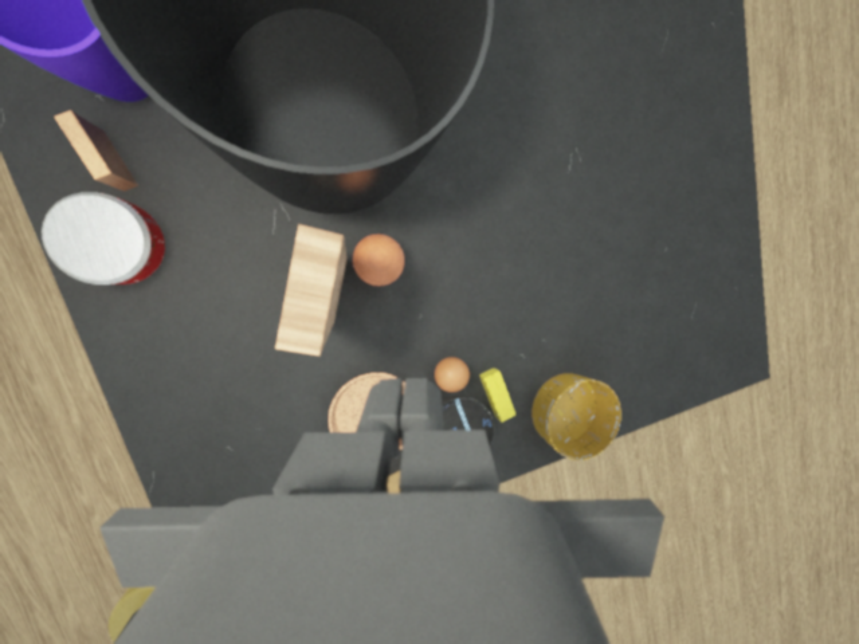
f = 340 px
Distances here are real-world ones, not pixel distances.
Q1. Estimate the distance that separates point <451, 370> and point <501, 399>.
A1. Approximately 9.1 centimeters.

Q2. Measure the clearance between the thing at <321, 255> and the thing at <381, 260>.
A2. Approximately 0.7 centimeters.

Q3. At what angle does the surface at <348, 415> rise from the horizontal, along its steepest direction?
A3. Approximately 0 deg.

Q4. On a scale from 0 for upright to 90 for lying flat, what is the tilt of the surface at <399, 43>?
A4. Approximately 6 deg.

